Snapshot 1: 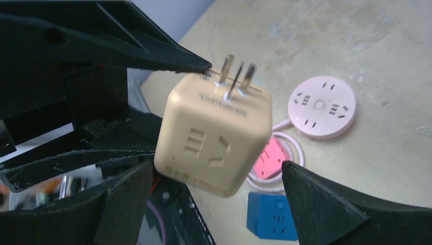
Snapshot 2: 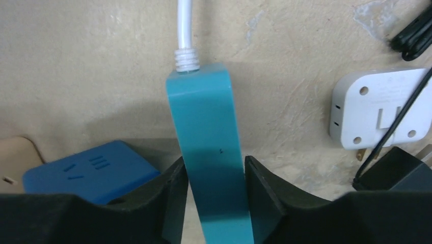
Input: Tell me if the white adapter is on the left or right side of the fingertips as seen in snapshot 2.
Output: Right.
